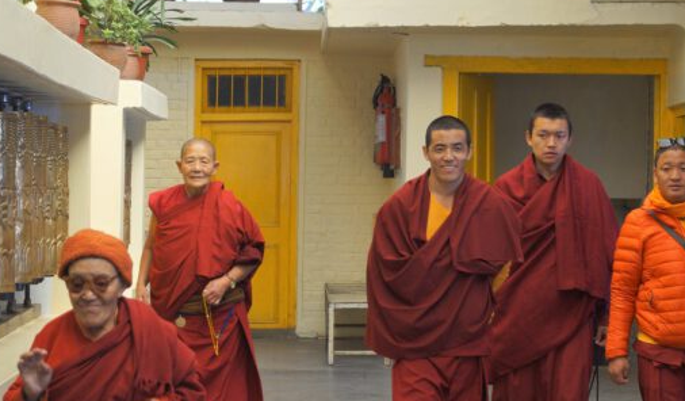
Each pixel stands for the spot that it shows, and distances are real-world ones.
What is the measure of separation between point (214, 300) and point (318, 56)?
761 cm

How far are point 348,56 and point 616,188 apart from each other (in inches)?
115

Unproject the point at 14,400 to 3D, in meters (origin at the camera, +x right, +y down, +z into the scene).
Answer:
(-0.84, 0.51, 3.85)

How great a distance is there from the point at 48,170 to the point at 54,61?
0.92 meters

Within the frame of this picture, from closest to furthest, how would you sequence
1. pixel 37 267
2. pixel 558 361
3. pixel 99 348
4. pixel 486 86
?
pixel 99 348 → pixel 37 267 → pixel 558 361 → pixel 486 86

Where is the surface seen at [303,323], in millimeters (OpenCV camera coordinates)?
(-383, 1216, 14902)

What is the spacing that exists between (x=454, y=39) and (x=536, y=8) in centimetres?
108

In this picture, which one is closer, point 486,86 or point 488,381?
point 488,381

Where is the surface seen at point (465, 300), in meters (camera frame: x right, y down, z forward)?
(0.50, 0.40, 6.08)

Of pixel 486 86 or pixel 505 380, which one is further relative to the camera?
pixel 486 86

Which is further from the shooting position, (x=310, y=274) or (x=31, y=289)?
(x=310, y=274)

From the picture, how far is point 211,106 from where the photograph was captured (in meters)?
14.9

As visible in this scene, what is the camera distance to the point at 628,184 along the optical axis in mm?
14547

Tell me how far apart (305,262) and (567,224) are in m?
8.04

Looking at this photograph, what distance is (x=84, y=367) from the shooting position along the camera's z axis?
3.90 meters

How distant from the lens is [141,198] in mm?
10279

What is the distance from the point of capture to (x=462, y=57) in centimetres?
1251

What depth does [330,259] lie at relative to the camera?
14857mm

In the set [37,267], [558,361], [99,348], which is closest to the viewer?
[99,348]

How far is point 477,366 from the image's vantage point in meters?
6.09

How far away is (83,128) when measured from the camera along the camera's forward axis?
22.1 feet

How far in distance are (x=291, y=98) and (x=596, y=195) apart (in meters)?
8.21

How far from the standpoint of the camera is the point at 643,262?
602 centimetres
